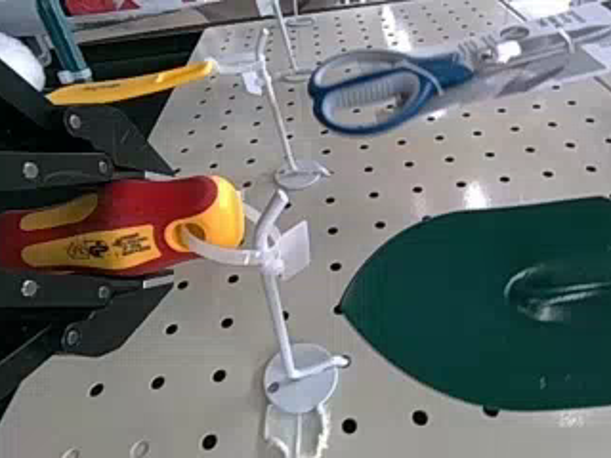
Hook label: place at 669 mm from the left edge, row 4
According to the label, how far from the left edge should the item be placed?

669 mm

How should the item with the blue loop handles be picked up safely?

By the handles, away from the blades

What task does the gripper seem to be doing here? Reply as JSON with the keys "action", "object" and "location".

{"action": "hanging up or taking down", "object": "red-and-yellow handled tool", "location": "white hook on a pegboard"}

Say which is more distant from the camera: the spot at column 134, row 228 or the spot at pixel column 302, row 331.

My answer is the spot at pixel column 302, row 331.

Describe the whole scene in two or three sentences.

A black gripper holds a red-and-yellow handle beside a white hook on a pale pegboard full of small holes. A pair of blue-handled scissors is at the upper right, and a dark green, pointed flat object lies below it. More hooks and a yellow-handled item can be seen further back.

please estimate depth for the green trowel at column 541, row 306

0.109 metres from the camera.

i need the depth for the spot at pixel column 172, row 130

0.378 metres.

